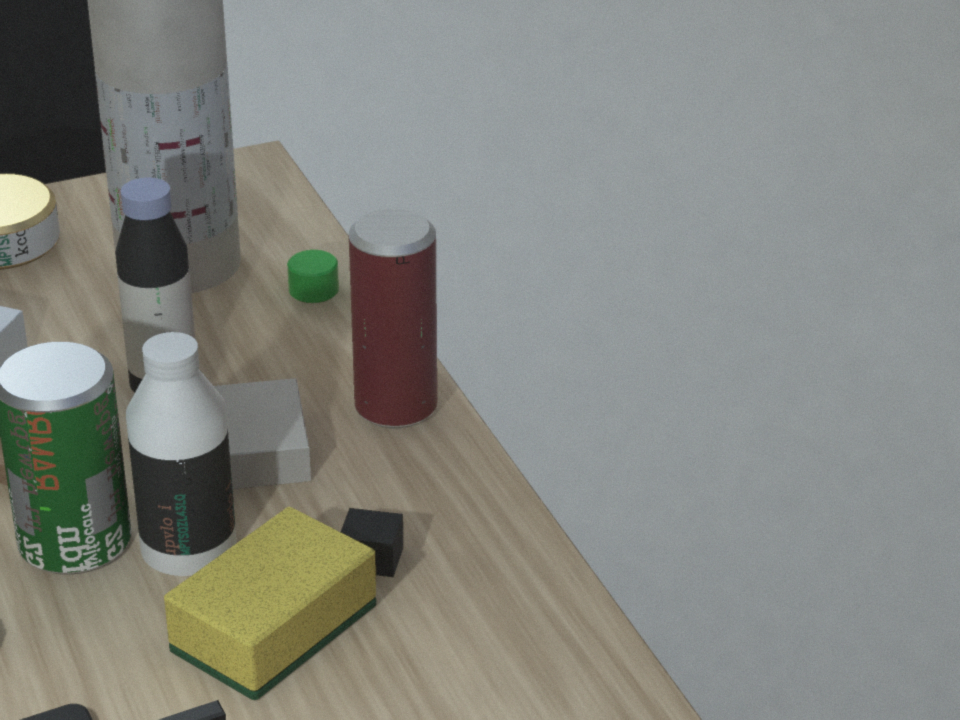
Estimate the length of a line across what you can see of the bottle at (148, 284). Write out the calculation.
Real size ≈ 4.3 cm
Opposite edges: (119, 287), (189, 280)
Size in pixels = √((189 − 119)² + (287 − 280)²) = 70 px
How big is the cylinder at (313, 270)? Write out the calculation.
Real size ≈ 3.8 cm
Opposite edges: (313, 250), (313, 302)
Size in pixels = 302 − 250 = 52 px
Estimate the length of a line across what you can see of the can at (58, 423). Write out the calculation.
Real size ≈ 13.4 cm
Opposite edges: (49, 342), (76, 573)
Size in pixels = √((76 − 49)² + (573 − 342)²) = 233 px
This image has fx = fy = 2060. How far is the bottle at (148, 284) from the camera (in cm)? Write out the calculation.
Depth = focal length × real size / size in pixels = 2060 × 4.3 / 70 = 126.5 cm
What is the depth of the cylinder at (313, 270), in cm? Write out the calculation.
Depth = focal length × real size / size in pixels = 2060 × 3.8 / 52 = 150.5 cm
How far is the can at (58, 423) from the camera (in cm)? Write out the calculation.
Depth = focal length × real size / size in pixels = 2060 × 13.4 / 233 = 118.5 cm
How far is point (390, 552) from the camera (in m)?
1.174
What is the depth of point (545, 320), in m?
2.589
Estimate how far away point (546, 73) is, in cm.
316.9
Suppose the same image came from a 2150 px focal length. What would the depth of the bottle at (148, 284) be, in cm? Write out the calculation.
Depth = focal length × real size / size in pixels = 2150 × 4.3 / 70 = 132.1 cm
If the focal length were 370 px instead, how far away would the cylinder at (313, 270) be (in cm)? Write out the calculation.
Depth = focal length × real size / size in pixels = 370 × 3.8 / 52 = 27.0 cm
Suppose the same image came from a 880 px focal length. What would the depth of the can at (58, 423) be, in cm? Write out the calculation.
Depth = focal length × real size / size in pixels = 880 × 13.4 / 233 = 50.6 cm
